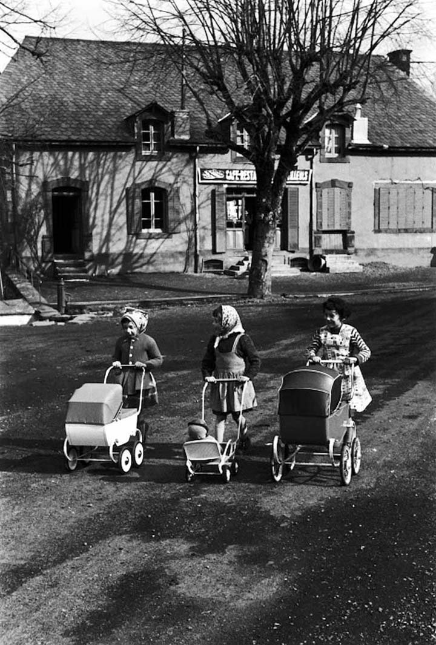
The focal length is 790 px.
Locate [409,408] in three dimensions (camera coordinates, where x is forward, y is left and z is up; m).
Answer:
(10.28, -2.49, -1.12)

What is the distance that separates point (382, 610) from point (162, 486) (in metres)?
2.97

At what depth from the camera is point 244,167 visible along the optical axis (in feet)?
97.7

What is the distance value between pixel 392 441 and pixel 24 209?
2084 cm

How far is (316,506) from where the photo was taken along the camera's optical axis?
693 centimetres

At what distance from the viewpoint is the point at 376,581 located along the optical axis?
5.46 m

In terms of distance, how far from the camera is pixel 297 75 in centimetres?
1981

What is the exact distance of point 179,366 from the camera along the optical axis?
13266 millimetres

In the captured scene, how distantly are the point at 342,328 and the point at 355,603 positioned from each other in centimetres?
353

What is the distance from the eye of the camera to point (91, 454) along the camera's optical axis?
8.26 meters

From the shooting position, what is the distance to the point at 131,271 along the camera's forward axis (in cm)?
2856

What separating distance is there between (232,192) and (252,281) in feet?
27.2

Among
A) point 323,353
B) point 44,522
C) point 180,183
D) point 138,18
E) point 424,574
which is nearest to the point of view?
point 424,574

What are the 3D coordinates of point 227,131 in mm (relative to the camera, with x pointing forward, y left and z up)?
(29234, -347, 7065)

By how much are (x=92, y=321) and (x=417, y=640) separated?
14983 mm

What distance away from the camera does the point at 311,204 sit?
101ft

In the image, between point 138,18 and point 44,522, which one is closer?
point 44,522

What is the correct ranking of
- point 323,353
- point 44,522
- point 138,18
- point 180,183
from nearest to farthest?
point 44,522
point 323,353
point 138,18
point 180,183

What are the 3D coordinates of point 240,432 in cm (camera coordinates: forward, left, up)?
(818, -23, -114)

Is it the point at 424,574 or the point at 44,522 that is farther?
the point at 44,522

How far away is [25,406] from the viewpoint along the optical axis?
10812mm

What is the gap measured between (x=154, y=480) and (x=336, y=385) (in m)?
2.00

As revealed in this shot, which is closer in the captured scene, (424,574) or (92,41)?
(424,574)
